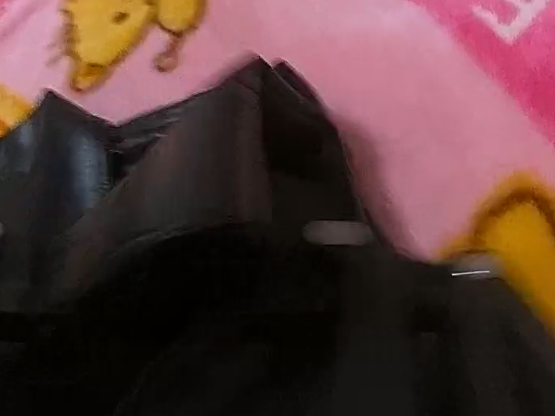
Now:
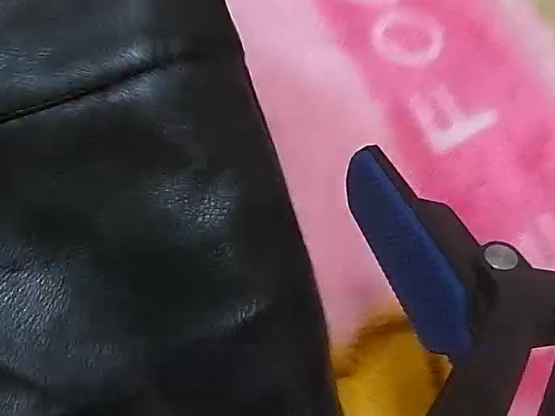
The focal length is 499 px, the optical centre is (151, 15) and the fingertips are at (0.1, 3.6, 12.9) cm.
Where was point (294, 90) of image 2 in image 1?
[380, 52]
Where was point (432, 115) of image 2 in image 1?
[497, 14]
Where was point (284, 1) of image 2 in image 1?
out of view
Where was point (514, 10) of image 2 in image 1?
out of view
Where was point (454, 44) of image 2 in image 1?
out of view
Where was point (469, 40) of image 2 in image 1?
out of view
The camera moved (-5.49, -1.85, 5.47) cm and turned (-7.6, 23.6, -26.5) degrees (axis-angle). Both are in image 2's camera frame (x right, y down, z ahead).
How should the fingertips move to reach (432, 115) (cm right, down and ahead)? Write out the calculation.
Match in image 1: (497, 14)
Lens distortion: too large to triangulate
Estimated depth ≈ 18.3 cm
Right of the camera ≈ 11.8 cm
Down from the camera ≈ 4.2 cm
From the fingertips = (right, down, depth) − fingertips = (11.8, 4.2, 18.3) − (0.1, 3.6, 12.9) = (11.7, 0.6, 5.4) cm
Between the fingers? no
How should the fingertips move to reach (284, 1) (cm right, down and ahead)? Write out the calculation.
Match in image 1: out of view, so can't triangulate
Estimated depth ≈ 22.7 cm
Right of the camera ≈ 6.2 cm
Down from the camera ≈ -0.7 cm
From the fingertips = (right, down, depth) − fingertips = (6.2, -0.7, 22.7) − (0.1, 3.6, 12.9) = (6.1, -4.3, 9.8) cm
Between the fingers? no
